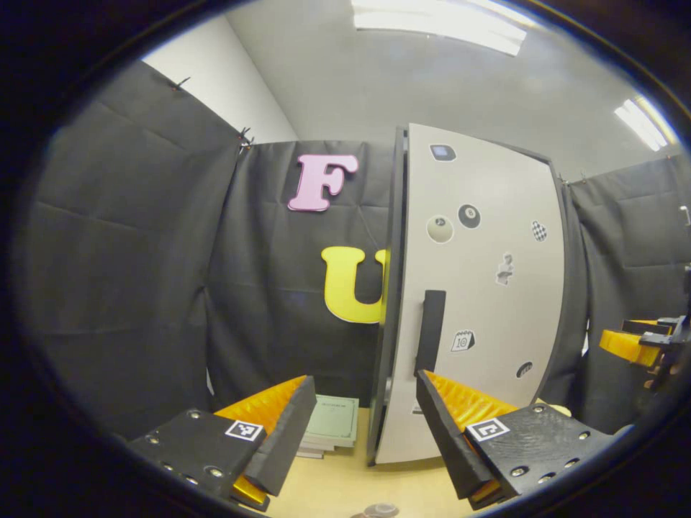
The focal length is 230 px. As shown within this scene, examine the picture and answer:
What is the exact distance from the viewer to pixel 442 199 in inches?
15.47

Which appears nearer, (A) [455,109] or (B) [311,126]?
(A) [455,109]

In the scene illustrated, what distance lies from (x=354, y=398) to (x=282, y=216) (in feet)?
2.939

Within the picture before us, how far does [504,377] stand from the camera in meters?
0.340

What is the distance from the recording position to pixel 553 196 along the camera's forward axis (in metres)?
0.357

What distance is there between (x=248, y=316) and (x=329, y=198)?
0.677 metres

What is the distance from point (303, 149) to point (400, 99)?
5.791 ft

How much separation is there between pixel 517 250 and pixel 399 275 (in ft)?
0.847

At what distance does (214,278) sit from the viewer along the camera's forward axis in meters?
0.907

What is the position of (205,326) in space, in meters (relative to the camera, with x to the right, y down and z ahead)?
(-0.619, 0.325, 0.828)

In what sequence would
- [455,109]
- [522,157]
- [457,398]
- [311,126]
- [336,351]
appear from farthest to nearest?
[311,126] → [455,109] → [336,351] → [522,157] → [457,398]

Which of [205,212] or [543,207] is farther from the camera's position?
[205,212]

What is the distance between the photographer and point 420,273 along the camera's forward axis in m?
0.377

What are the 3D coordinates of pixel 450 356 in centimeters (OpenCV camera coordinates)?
(19.0, 20.4, 35.4)

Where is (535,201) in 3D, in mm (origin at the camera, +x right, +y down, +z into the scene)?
(426, -155, 373)

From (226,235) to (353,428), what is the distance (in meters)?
0.997

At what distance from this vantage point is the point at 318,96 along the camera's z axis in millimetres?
2056

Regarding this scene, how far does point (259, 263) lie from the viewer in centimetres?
92.3

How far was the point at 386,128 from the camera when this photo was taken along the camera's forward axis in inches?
95.46

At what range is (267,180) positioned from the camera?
1.029 meters

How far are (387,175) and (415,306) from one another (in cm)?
83.6

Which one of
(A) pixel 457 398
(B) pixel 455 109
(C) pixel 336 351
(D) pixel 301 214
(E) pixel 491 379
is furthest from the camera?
(B) pixel 455 109

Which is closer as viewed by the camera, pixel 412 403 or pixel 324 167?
pixel 412 403
